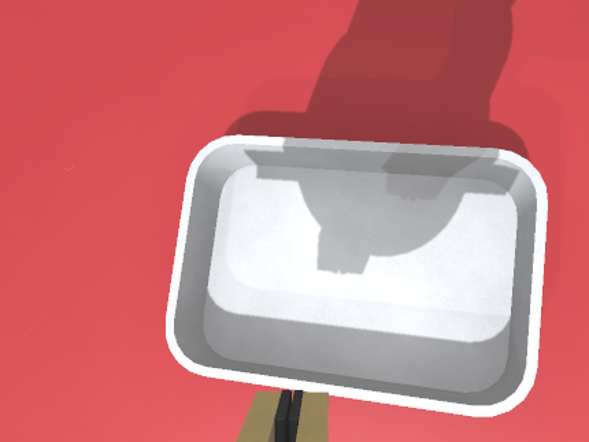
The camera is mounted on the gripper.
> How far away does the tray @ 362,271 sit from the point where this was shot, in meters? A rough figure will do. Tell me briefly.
That's 0.18 m.
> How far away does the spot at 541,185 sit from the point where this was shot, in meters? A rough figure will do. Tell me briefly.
That's 0.15 m.
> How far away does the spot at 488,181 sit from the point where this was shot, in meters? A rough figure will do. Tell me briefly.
That's 0.18 m.
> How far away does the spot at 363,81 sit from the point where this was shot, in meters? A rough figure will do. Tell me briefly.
That's 0.20 m.
